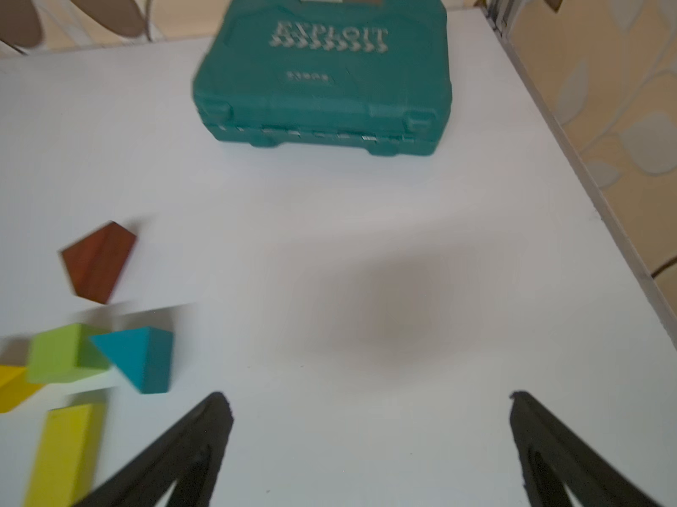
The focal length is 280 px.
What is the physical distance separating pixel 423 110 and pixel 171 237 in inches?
10.28

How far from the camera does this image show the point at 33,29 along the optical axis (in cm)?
39.8

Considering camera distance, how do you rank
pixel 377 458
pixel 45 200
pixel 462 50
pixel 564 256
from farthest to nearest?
pixel 462 50, pixel 45 200, pixel 564 256, pixel 377 458

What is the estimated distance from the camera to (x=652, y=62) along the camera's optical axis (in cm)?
22.1

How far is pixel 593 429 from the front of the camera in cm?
19.5

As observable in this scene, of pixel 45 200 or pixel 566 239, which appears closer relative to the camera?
pixel 566 239

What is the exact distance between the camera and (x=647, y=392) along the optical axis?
202 millimetres

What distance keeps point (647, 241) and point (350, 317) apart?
0.300 metres

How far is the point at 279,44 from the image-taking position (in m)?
0.301

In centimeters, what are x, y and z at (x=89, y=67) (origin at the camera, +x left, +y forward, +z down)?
(32.0, 39.9, -22.6)

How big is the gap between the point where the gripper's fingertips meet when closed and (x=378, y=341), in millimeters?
139

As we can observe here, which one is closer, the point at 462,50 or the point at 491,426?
the point at 491,426

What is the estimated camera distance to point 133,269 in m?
0.273

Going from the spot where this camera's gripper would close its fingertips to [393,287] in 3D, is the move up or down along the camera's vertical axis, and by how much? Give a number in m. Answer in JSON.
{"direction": "up", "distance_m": 0.022}

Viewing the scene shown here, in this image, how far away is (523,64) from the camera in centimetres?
35.3

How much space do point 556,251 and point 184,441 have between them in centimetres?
30.5

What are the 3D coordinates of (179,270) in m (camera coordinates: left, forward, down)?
(0.140, 0.269, 0.014)

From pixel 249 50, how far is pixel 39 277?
10.83 inches

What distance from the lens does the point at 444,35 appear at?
0.978 feet

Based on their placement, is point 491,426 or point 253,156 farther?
point 253,156

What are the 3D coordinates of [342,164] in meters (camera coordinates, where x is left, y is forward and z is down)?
(-0.006, 0.302, -0.089)

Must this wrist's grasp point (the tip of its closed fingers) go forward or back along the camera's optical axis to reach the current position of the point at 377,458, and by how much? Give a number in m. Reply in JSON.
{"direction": "forward", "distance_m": 0.106}

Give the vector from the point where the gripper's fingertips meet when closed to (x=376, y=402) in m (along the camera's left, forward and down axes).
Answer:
(-0.020, 0.119, 0.056)

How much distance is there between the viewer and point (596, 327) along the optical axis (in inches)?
8.77

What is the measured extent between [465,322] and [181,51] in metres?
0.475

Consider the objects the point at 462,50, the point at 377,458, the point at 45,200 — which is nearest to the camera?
the point at 377,458

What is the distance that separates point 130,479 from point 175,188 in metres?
0.288
